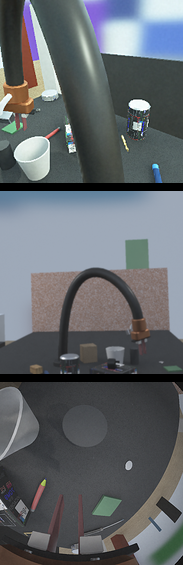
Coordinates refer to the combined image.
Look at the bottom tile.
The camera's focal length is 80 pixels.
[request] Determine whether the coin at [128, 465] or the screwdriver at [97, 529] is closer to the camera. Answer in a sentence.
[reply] In the depth comparison of the coin at [128, 465] and the screwdriver at [97, 529], the closer one is the coin.
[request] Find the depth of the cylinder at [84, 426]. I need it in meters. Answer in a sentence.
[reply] From where the picture was taken, the cylinder at [84, 426] is about 0.060 m away.
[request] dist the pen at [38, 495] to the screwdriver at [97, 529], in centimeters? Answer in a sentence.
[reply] The actual distance between the pen at [38, 495] and the screwdriver at [97, 529] is close to 21.1 cm.
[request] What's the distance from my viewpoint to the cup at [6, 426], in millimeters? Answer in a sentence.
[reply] From the viewpoint of this photo, the cup at [6, 426] is 63 mm away.
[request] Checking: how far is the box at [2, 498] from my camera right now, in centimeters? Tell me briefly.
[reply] The box at [2, 498] is at a depth of 7.7 cm.
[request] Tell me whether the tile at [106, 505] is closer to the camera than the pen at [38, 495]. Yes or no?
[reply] No
